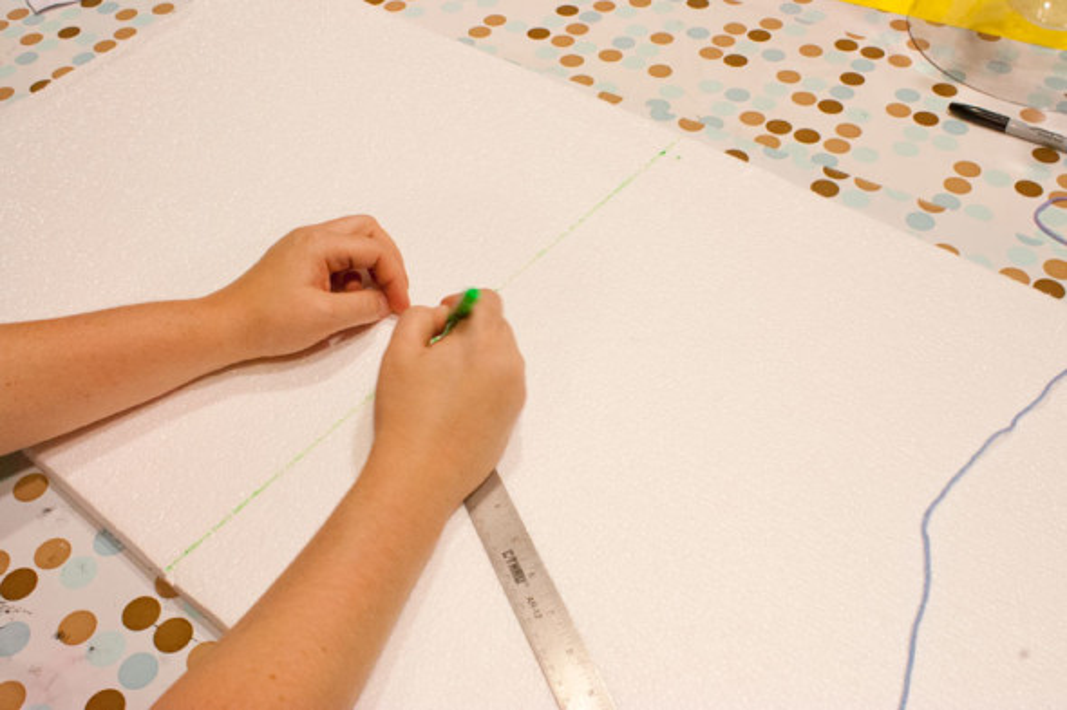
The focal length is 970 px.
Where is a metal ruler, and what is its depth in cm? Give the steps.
Location: (536, 600)
Edges: (480, 486), (590, 709)
Apparent span = √((590 − 480)² + (709 − 486)²) = 249 px
Real span ≈ 15.0 cm
Distance = focal length × real span ÷ apparent span = 970 × 15.0 ÷ 249 = 58.4 cm
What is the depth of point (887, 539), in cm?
60.0
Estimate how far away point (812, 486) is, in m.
0.621
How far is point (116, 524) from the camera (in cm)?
62.3
